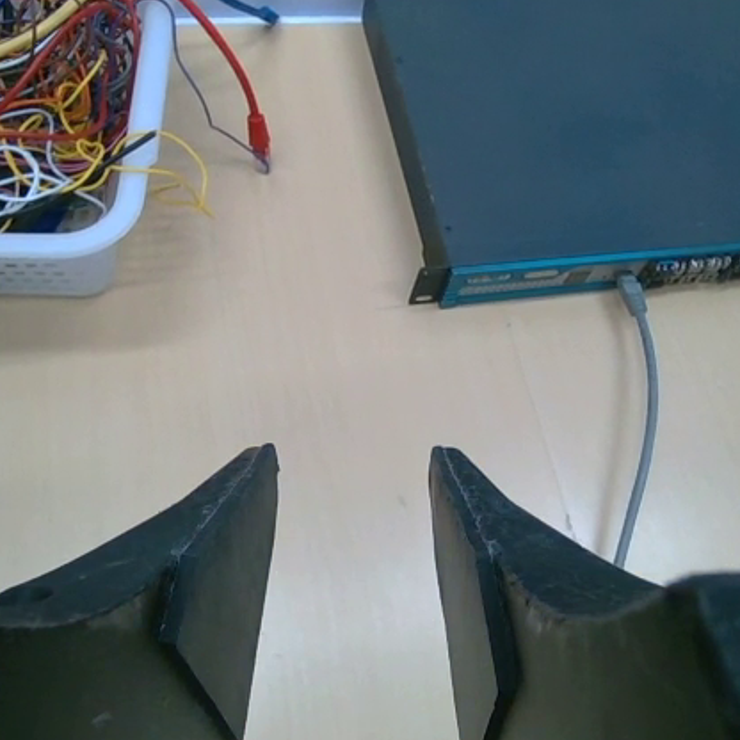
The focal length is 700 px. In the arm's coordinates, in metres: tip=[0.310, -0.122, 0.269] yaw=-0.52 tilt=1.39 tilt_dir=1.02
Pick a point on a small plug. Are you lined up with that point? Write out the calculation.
Small plug: pixel (258, 137)
Where the gripper would land if lowered straight down: (308, 640)
Error right in the picture ≈ -0.049 m
Error up in the picture ≈ 0.323 m
Picture right, in the arm's axes = (cos(yaw), sin(yaw)) = (cos(-0.52), sin(-0.52)) = (0.868, -0.497)
Picture up, in the arm's axes = (-sin(yaw), cos(yaw)) = (0.497, 0.868)
Move = error right × picture right + error up × picture up = -0.049 × (0.868, -0.497) + 0.323 × (0.497, 0.868) = (0.118, 0.305) m
New position = tip + move = (0.310, -0.122) + (0.118, 0.305) = (0.428, 0.183) m
Distance to move = √(0.118² + 0.305²) = 0.327 m
Lined up (within 0.02 m)? 0.327 ≥ 0.02, so no
